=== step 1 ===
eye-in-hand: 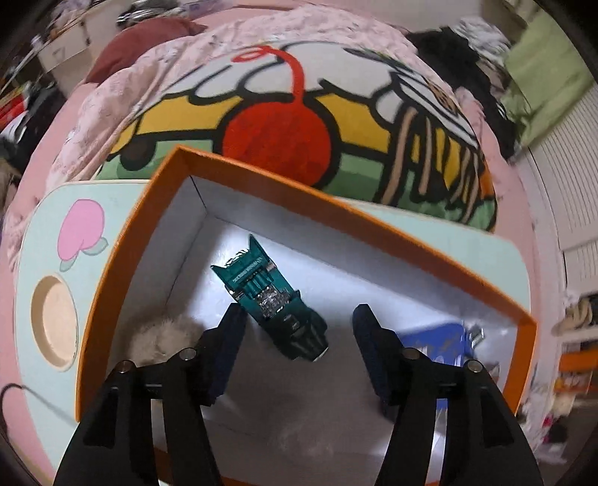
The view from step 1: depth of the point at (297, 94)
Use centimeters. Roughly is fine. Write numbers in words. twelve centimetres
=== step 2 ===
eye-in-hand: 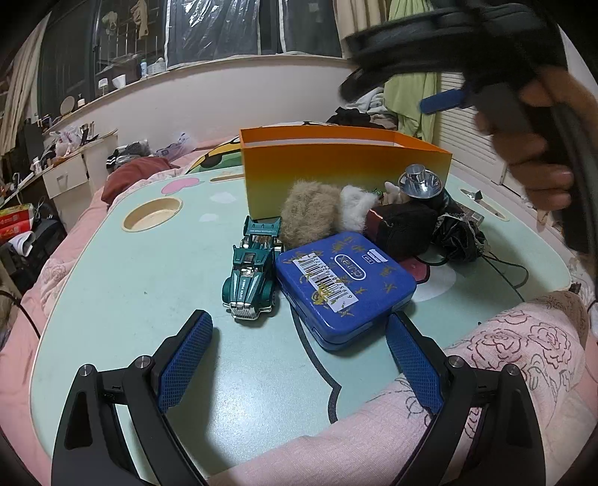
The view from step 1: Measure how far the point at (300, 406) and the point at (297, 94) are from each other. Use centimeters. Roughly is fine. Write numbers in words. nineteen centimetres
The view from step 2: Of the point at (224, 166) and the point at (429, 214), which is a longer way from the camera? the point at (224, 166)
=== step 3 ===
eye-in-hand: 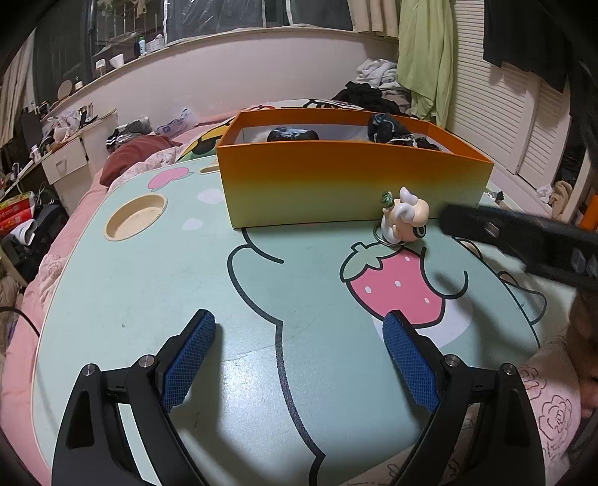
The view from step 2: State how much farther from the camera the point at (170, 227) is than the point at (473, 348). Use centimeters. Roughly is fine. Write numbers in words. twelve centimetres
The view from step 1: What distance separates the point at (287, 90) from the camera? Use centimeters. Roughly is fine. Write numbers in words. twelve centimetres
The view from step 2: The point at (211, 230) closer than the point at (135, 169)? yes
